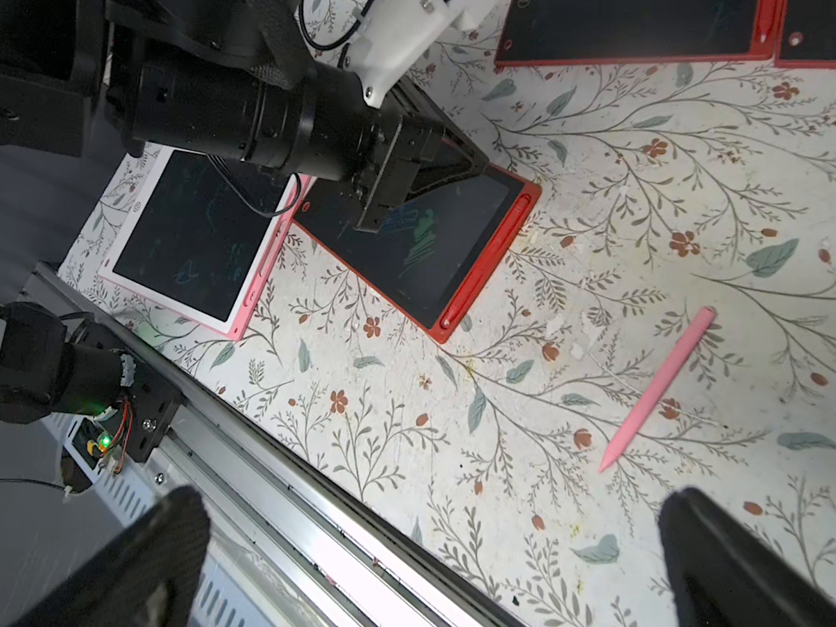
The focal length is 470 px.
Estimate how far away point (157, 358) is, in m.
0.51
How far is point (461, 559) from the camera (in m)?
0.31
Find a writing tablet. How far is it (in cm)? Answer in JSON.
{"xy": [194, 253], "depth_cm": 53.6}
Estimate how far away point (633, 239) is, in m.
0.34
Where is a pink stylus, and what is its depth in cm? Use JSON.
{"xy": [705, 314], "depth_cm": 30.2}
